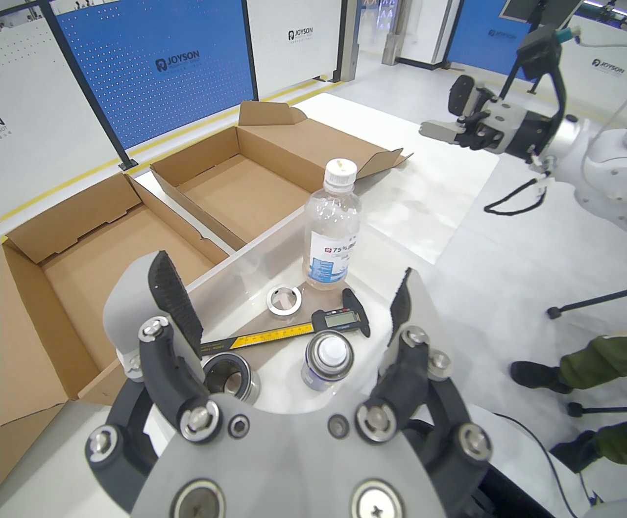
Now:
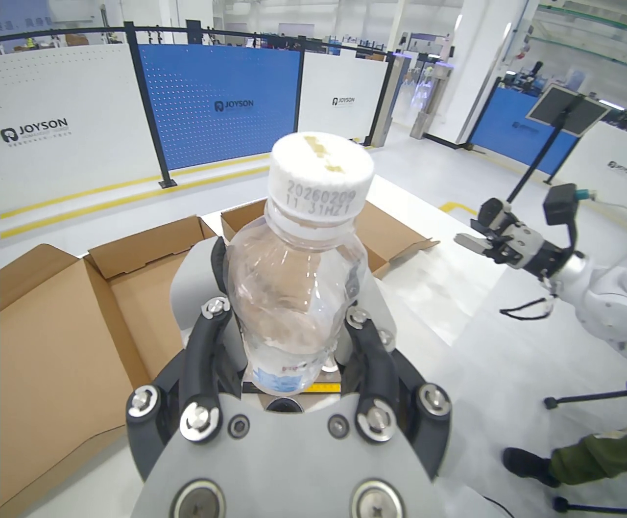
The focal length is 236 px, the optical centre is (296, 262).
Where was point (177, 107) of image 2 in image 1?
[115, 76]
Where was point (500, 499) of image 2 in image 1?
[512, 411]
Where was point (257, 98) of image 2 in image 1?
[202, 47]
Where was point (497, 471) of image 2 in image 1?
[507, 385]
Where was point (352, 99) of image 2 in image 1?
[310, 29]
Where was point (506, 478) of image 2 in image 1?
[516, 391]
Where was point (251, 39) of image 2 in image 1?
out of view
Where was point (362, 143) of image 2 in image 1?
[331, 80]
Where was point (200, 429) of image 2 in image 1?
on the gripper
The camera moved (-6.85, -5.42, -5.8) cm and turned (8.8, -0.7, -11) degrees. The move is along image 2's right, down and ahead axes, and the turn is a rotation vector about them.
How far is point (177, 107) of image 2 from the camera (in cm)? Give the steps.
Same point in image 1: (115, 76)
Lens distortion: too large to triangulate
Estimated depth ~ 188.2 cm
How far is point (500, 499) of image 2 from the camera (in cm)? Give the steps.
Same point in image 1: (512, 411)
Lens distortion: too large to triangulate
Estimated depth ~ 79.2 cm
